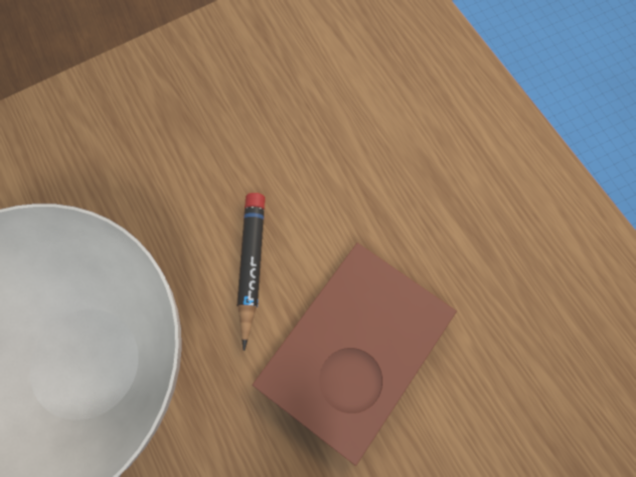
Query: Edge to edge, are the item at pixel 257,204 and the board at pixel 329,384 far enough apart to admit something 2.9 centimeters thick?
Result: No.
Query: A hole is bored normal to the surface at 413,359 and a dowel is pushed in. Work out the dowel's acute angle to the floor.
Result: About 90°.
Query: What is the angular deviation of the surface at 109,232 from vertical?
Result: About 14°.
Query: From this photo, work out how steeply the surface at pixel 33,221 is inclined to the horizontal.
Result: About 75°.
